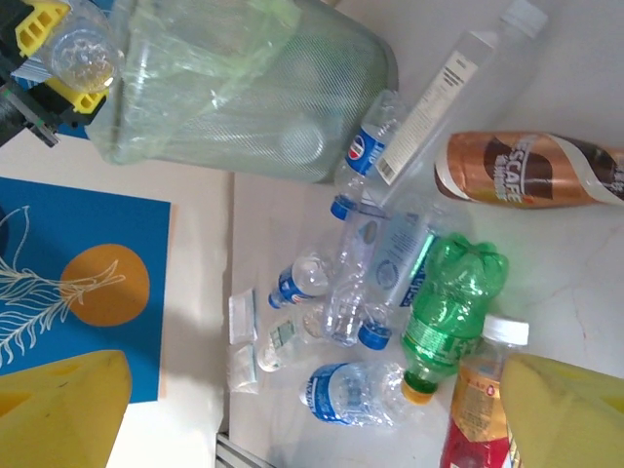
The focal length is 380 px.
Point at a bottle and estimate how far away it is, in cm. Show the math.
Position in the image: (466, 273)
Opposite edges: (412, 310), (480, 331)
Span in the image = sqrt((480 - 412)**2 + (331 - 310)**2) = 71 px
Real span ~ 5.4 cm
Distance = focal length * real span / span in the image = 380 * 5.4 / 71 = 28.9 cm
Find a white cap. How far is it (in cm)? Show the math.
Position in the image: (499, 329)
Opposite edges: (503, 341), (508, 317)
Span in the image = sqrt((508 - 503)**2 + (341 - 317)**2) = 25 px
Real span ~ 1.8 cm
Distance = focal length * real span / span in the image = 380 * 1.8 / 25 = 27.4 cm
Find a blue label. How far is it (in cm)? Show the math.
Position in the image: (365, 150)
Opposite edges: (352, 168), (373, 138)
Span in the image = sqrt((373 - 352)**2 + (168 - 138)**2) = 37 px
Real span ~ 4.0 cm
Distance = focal length * real span / span in the image = 380 * 4.0 / 37 = 41.1 cm
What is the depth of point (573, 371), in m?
0.081
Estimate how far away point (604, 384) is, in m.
0.074
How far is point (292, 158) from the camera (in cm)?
45.0
